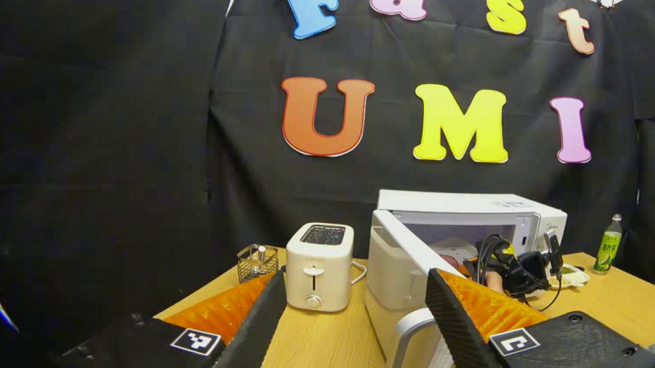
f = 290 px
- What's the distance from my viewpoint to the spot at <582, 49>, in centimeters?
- 70.4 cm.
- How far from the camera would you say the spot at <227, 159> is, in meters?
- 0.961 m.
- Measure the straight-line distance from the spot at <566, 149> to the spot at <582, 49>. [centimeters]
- 58.3 cm.
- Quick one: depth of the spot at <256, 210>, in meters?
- 0.986 m.
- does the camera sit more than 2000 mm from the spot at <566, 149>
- No.
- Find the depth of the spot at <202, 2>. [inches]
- 28.8 in.
